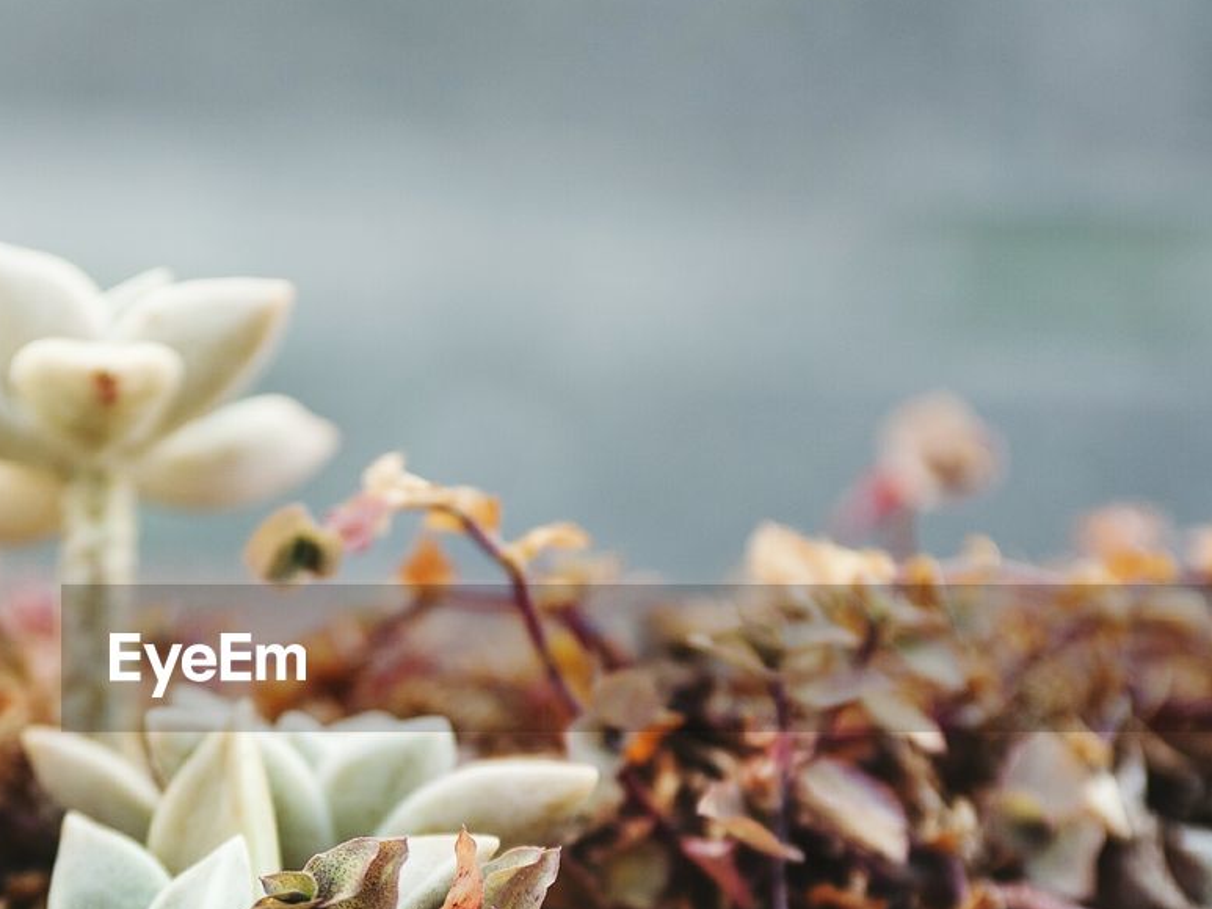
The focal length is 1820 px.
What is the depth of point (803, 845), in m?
0.275
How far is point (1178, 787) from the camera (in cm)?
30.0
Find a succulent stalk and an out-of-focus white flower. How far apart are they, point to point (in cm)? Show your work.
Succulent stalk: at (94, 586), depth ≈ 29.8 cm
Out-of-focus white flower: at (76, 394), depth ≈ 27.1 cm
Gap in the image plane ≈ 2.8 cm
Depth gap = 29.8 - 27.1 = 2.7 cm
Distance = sqrt(gap in the image plane^2 + depth gap^2) = sqrt(2.8^2 + 2.7^2) = 3.9 cm
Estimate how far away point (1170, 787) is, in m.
0.300
